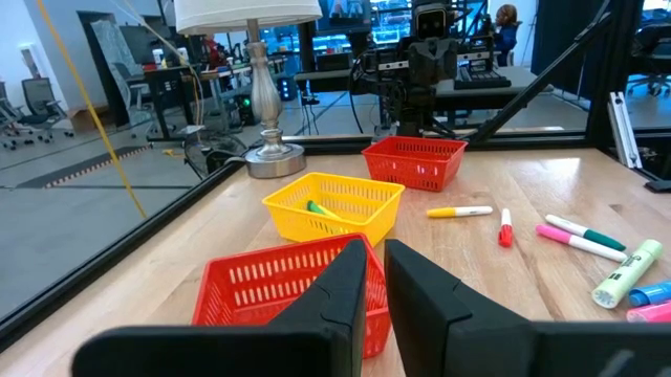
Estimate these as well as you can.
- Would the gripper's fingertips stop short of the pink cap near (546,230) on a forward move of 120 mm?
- Yes
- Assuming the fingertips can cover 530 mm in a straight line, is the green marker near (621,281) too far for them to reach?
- No
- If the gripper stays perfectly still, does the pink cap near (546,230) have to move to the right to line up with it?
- No
